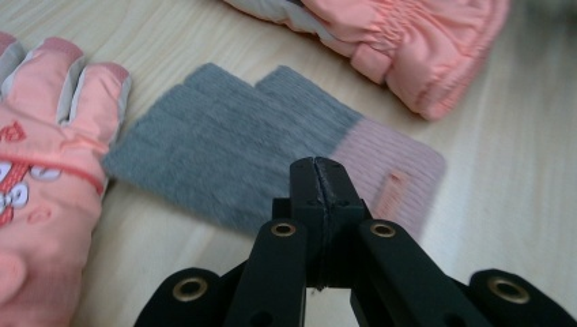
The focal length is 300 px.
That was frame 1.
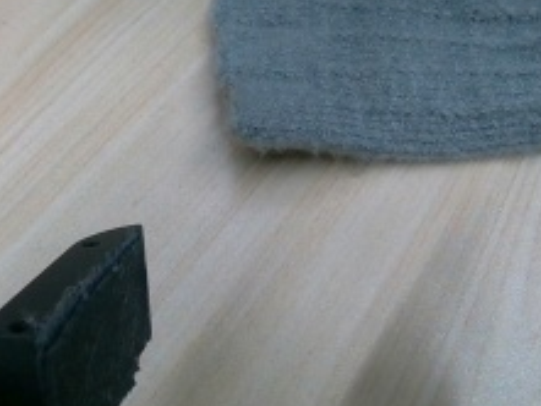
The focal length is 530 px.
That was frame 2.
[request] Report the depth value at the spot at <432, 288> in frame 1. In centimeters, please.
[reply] 5.3 cm
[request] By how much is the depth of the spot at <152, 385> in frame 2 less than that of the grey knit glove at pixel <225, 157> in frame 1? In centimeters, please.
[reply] 4.1 cm
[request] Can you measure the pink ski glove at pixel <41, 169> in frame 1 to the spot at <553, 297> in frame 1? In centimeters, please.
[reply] 24.3 cm
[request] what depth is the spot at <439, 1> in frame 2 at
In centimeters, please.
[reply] 16.0 cm
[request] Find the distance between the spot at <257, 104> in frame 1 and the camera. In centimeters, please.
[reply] 17.7 cm
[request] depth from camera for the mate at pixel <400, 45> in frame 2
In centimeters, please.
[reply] 15.2 cm
